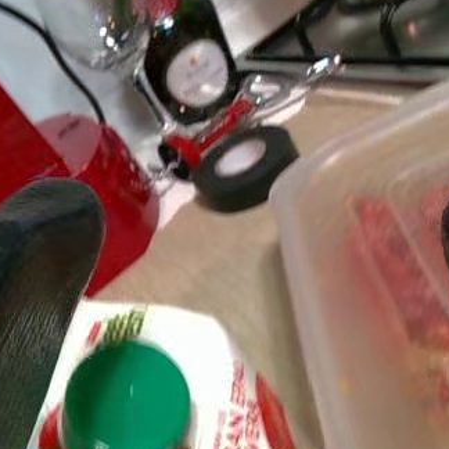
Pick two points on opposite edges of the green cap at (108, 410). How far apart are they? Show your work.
Physical span ≈ 2.8 cm
Edge pixels: (63, 410), (190, 410)
Span in pixels = 190 - 63 = 127 px
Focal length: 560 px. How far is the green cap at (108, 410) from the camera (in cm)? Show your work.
Depth = focal length · physical span / span in pixels = 560 · 2.8 / 127 = 12.3 cm
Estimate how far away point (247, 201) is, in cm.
34.4
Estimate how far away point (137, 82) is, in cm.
43.9
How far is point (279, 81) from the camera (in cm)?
47.1
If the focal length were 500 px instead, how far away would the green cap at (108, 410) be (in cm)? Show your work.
Depth = focal length · physical span / span in pixels = 500 · 2.8 / 127 = 11.0 cm
